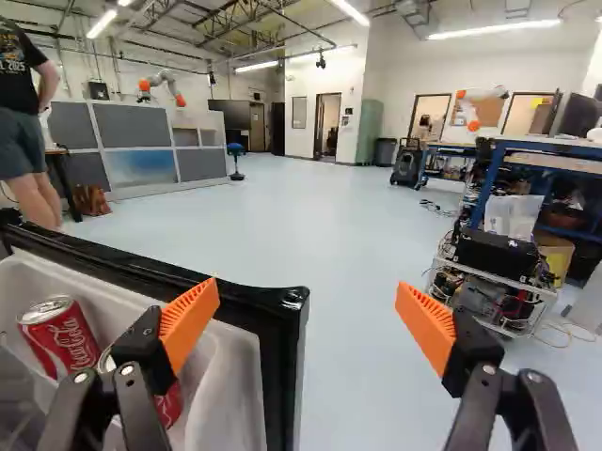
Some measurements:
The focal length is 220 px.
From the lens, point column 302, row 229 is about 2.43 m away.
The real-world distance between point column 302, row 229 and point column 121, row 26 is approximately 7.90 m.
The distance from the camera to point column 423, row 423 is 0.80 m.
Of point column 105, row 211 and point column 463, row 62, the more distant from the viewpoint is point column 463, row 62.
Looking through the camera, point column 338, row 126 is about 7.12 m away.
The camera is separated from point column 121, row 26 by 5.61 m.
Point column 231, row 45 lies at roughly 7.62 m from the camera.
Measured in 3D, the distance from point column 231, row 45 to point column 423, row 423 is 10.38 m.
